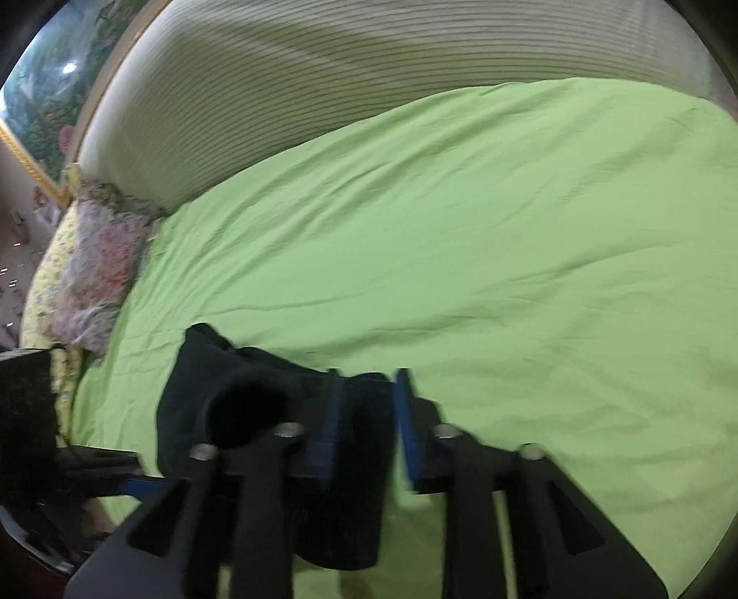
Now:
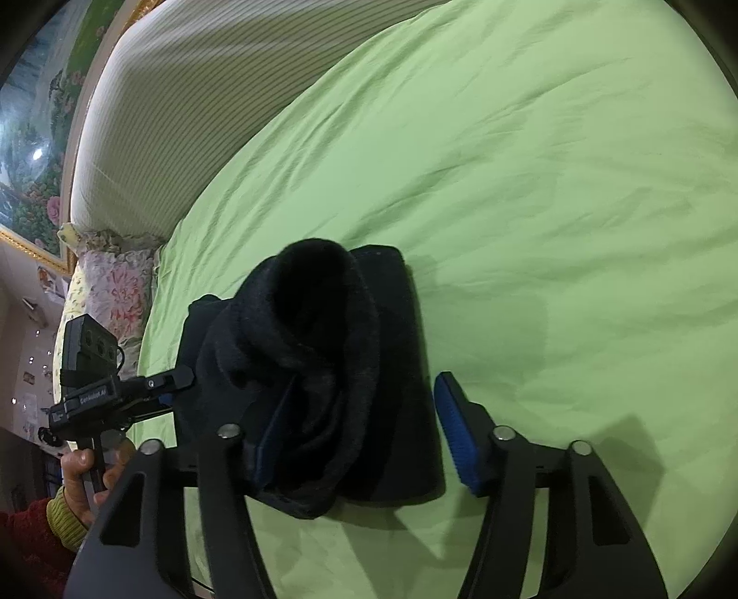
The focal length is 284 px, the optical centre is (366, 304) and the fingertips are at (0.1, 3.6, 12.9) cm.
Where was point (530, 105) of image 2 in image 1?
[564, 277]
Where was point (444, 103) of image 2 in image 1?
[488, 227]
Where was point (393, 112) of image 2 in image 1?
[435, 208]
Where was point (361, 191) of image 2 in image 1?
[379, 290]
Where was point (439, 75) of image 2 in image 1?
[493, 183]
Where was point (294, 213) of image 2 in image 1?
[304, 268]
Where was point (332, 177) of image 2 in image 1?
[354, 252]
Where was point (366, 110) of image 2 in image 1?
[406, 185]
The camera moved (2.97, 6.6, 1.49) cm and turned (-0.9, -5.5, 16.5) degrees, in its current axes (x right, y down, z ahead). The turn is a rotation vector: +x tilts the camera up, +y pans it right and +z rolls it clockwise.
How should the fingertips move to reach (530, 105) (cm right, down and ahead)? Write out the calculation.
In image 1: (564, 277)
Lens distortion: too large to triangulate
Estimated depth ≈ 12.7 cm
Right of the camera ≈ 10.6 cm
Down from the camera ≈ -13.0 cm
From the fingertips = (right, down, depth) - fingertips = (10.6, -13.0, 12.7) - (0.1, 3.6, 12.9) = (10.5, -16.6, -0.2) cm
Between the fingers? no
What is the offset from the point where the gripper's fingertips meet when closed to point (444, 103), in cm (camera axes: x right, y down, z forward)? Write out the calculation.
In image 1: (488, 227)
Lens distortion: too large to triangulate
Estimated depth ≈ 17.5 cm
Right of the camera ≈ 6.1 cm
Down from the camera ≈ -15.8 cm
From the fingertips = (right, down, depth) - fingertips = (6.1, -15.8, 17.5) - (0.1, 3.6, 12.9) = (6.0, -19.4, 4.6) cm
Between the fingers? no
